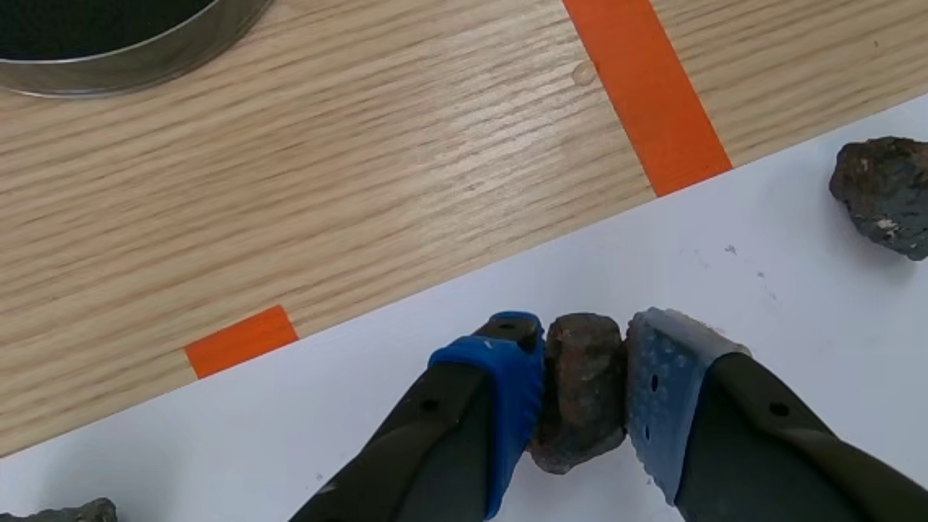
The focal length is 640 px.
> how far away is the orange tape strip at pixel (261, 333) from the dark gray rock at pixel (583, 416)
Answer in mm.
69
